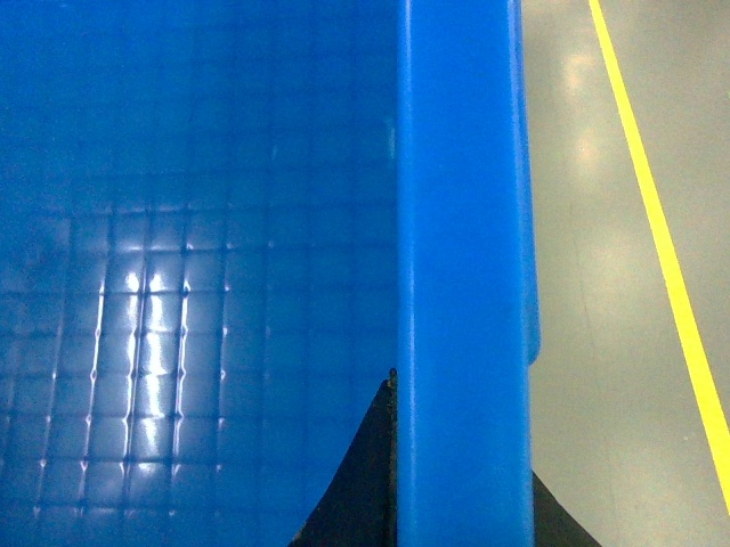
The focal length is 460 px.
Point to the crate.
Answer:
(251, 262)

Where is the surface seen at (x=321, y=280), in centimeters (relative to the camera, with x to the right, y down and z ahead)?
(-2.5, -0.1, 21.8)

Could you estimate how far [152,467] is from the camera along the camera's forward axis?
214 millimetres

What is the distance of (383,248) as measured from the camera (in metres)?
0.216

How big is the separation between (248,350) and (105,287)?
84 millimetres

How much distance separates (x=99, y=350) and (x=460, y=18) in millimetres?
232

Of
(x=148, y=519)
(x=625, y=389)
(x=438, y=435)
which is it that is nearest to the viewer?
(x=438, y=435)

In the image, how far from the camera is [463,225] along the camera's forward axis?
64 mm

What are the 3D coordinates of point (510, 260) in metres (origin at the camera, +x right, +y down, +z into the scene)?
(0.019, -0.003, 0.063)

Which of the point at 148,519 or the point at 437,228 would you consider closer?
the point at 437,228

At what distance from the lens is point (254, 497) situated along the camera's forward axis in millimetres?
207

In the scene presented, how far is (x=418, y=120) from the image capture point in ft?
0.220

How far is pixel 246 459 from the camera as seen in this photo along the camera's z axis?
210 mm

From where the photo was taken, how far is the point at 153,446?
0.709 feet

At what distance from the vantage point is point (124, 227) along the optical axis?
23.6 cm

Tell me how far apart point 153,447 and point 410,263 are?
203 mm

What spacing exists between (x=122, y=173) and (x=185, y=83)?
0.058 m

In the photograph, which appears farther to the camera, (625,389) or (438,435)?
(625,389)
